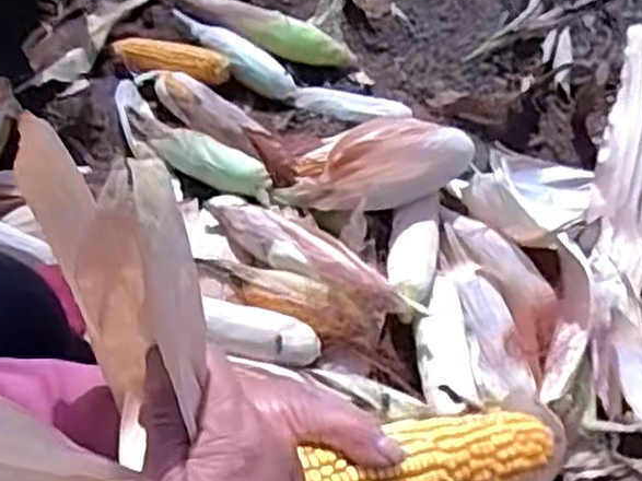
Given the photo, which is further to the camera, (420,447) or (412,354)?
(412,354)

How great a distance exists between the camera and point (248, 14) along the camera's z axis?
4.033ft

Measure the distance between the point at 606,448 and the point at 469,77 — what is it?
554 mm

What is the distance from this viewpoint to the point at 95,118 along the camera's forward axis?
1.142m

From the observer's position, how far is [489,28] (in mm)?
1317

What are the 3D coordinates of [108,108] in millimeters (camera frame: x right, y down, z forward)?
(-277, -172, 1134)

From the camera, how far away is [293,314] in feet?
3.005

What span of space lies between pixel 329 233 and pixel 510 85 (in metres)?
0.443

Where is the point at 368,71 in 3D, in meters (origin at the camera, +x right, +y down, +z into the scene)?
(0.066, -0.236, 1.225)

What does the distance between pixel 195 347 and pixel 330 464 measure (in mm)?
112

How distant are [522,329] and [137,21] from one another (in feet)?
2.193

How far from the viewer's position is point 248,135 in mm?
1064

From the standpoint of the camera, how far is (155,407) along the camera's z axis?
0.352 metres

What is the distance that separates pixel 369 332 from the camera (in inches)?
36.50

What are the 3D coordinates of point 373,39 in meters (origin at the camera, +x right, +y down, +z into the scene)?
(0.079, -0.303, 1.321)

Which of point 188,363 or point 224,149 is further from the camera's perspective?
point 224,149

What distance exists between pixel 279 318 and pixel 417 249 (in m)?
0.199

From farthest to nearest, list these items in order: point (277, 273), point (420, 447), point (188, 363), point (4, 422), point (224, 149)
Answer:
point (224, 149)
point (277, 273)
point (420, 447)
point (188, 363)
point (4, 422)

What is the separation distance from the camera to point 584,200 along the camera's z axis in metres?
1.193

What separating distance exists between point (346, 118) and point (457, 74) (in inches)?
8.35

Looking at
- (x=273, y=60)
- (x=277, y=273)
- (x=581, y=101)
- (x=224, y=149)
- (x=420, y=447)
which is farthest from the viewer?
(x=581, y=101)

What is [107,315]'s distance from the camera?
340 mm

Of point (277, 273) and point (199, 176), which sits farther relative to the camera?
point (199, 176)
